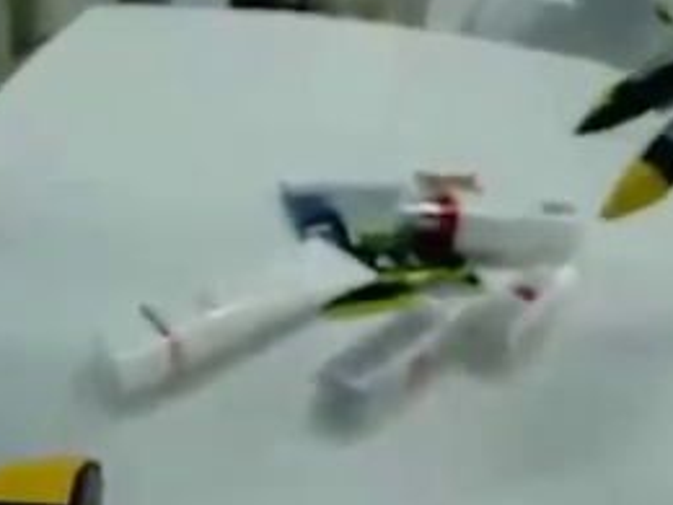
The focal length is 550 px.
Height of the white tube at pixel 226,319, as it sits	30 millimeters
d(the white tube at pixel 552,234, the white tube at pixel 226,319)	269 millimeters
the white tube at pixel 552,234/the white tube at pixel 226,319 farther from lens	the white tube at pixel 552,234
